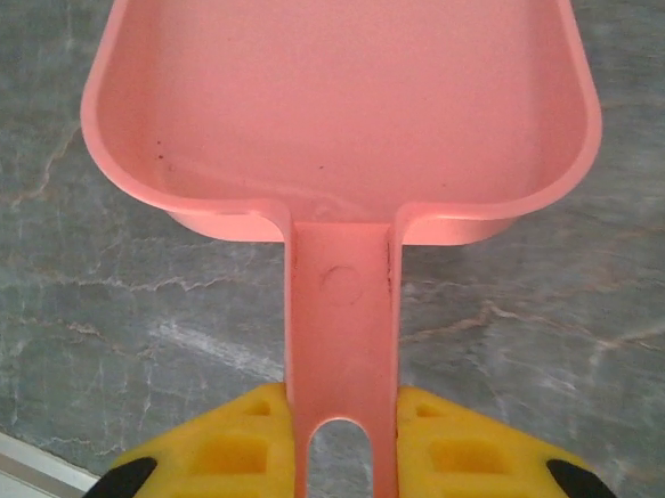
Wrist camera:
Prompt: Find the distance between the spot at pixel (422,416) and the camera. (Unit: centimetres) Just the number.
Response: 7.9

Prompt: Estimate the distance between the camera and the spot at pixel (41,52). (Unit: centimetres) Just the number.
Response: 23.2

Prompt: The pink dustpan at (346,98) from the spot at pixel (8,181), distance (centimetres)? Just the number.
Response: 19.9

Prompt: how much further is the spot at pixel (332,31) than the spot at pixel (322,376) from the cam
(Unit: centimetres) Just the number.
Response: 5.5

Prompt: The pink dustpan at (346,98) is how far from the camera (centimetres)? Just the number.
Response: 14.2

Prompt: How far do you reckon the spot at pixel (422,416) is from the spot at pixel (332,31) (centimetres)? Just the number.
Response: 12.3

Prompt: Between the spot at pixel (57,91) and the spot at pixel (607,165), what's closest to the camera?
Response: spot at pixel (607,165)

